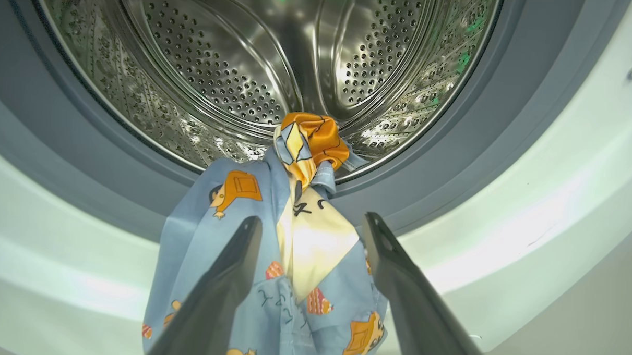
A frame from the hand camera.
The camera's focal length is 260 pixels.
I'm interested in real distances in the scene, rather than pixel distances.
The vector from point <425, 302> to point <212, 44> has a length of 441 millimetres.
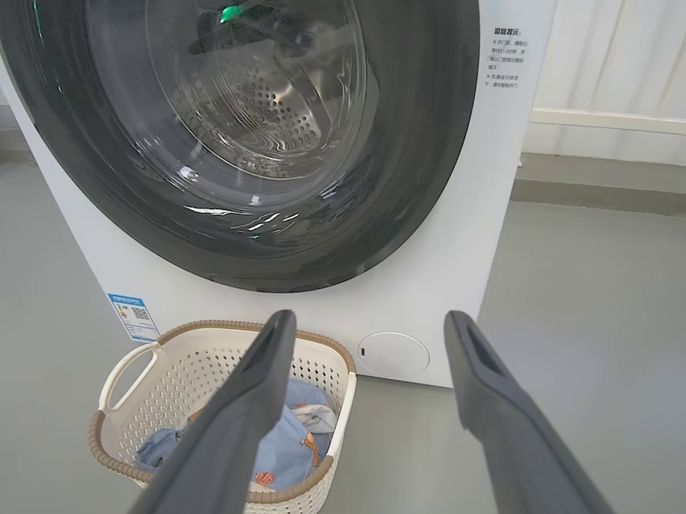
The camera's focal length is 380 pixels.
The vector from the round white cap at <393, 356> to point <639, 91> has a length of 1049 millimetres.
